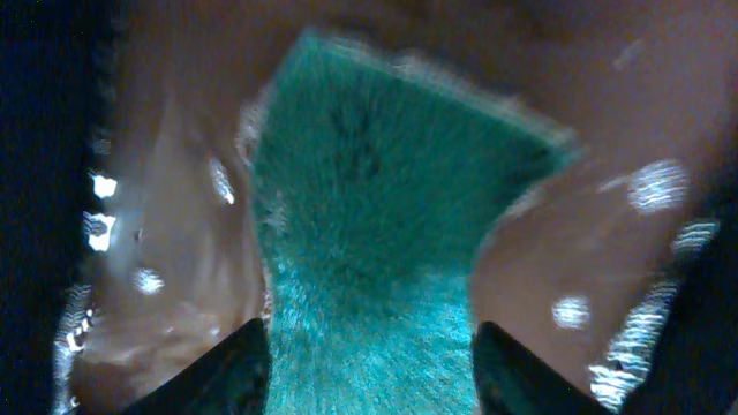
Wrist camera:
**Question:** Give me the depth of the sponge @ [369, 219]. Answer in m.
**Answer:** Somewhere near 0.102 metres.

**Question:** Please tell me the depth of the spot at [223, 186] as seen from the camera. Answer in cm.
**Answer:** Depth: 10.8 centimetres.

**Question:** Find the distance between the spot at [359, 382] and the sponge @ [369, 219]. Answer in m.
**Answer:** It's about 0.047 metres.

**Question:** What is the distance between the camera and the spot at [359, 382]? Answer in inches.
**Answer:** Somewhere near 4.2 inches.

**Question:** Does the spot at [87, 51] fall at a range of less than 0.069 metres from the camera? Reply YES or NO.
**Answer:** NO

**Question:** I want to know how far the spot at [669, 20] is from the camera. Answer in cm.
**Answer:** Around 9.6 centimetres.

